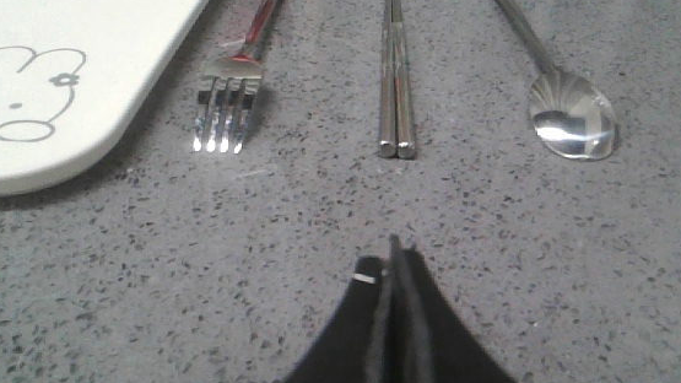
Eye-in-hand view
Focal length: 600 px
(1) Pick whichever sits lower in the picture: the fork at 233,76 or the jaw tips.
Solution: The jaw tips
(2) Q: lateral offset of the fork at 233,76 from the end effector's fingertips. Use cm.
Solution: Left by 6.4 centimetres
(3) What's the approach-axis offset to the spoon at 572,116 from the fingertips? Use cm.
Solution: 15.1 centimetres
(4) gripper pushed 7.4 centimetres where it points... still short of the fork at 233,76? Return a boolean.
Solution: True
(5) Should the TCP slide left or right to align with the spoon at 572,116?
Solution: Right
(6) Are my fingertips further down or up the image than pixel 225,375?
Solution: Up
